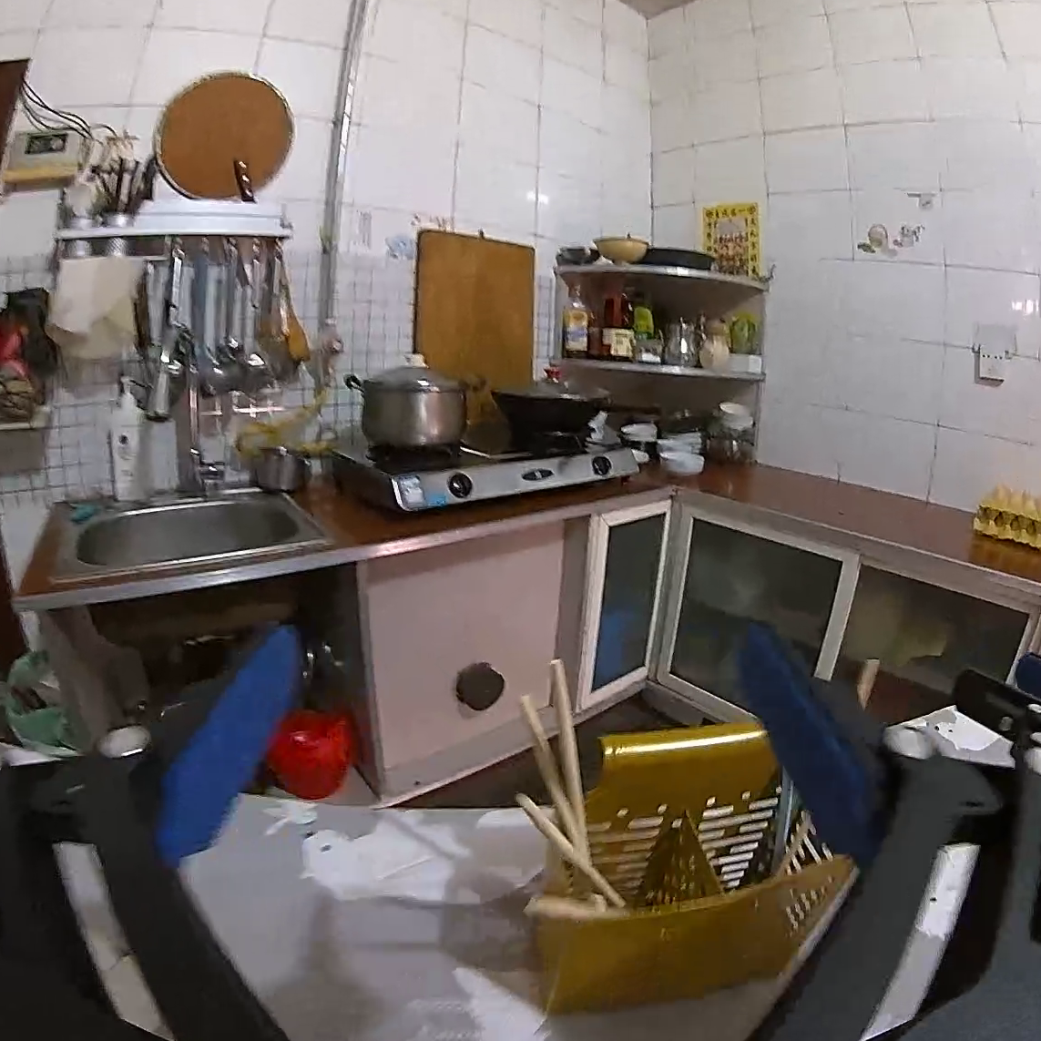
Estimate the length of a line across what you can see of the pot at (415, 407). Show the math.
Physical size ≈ 24.3 cm
Opposite edges: (362, 421), (466, 390)
Apparent size = √((466 − 362)² + (421 − 390)²) = 109 px
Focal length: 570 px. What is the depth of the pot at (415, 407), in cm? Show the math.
Depth = focal length × physical size ÷ apparent size = 570 × 24.3 ÷ 109 = 127.1 cm
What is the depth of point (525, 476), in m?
1.252
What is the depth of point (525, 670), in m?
1.378
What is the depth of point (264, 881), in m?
0.277
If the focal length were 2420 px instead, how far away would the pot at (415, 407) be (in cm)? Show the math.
Depth = focal length × physical size ÷ apparent size = 2420 × 24.3 ÷ 109 = 539.5 cm
